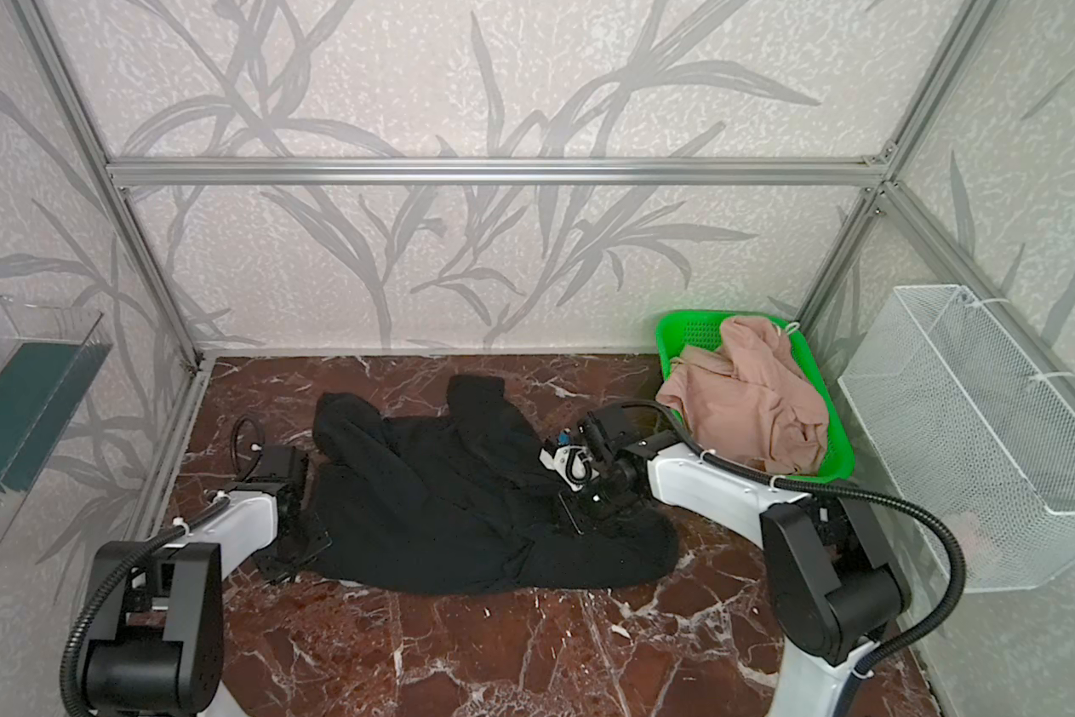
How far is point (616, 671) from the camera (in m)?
0.857
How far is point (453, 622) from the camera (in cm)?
90.4
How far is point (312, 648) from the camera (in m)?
0.875
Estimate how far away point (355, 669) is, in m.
0.858
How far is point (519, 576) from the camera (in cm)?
90.9
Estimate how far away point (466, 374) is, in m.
1.219
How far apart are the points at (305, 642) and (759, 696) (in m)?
0.622
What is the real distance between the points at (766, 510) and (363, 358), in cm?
86.4
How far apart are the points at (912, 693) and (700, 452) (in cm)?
50.7
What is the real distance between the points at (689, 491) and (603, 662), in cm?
34.0
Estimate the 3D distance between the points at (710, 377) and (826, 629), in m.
0.659
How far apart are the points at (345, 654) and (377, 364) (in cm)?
56.2
